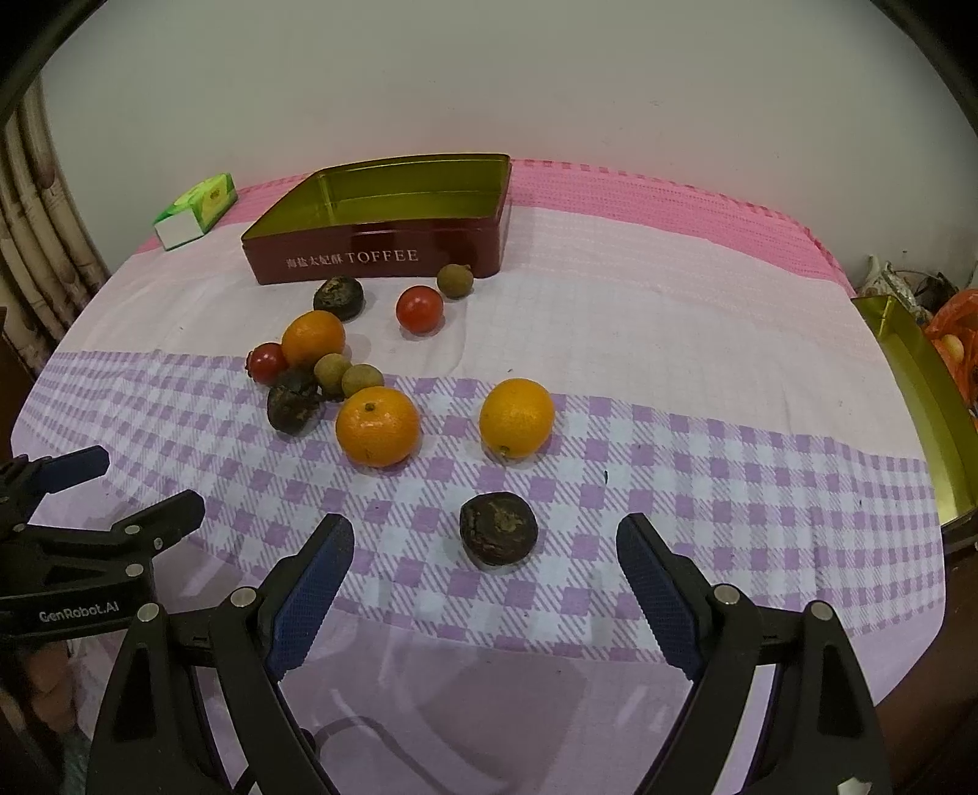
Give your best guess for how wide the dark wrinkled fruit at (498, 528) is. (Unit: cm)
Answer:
3.3 cm
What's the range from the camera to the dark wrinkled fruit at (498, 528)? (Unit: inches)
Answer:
6.0 in
